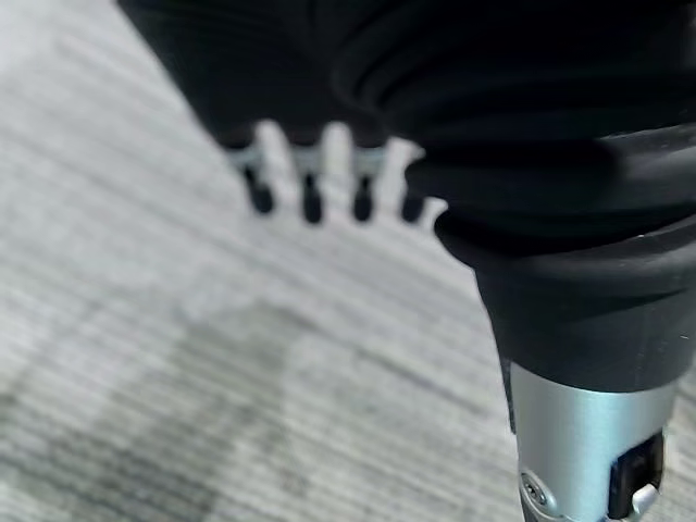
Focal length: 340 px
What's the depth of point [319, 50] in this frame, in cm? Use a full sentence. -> From the lens, point [319, 50] is about 7.5 cm away.
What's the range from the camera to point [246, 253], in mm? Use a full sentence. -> Point [246, 253] appears at a camera distance of 274 mm.
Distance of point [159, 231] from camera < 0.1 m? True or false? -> False.
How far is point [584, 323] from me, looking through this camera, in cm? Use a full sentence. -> Measured from the camera, point [584, 323] is 7.0 cm away.
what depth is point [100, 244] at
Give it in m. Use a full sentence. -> The depth of point [100, 244] is 0.245 m.
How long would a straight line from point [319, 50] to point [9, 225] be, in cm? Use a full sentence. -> Between point [319, 50] and point [9, 225], the distance is 27.9 cm.
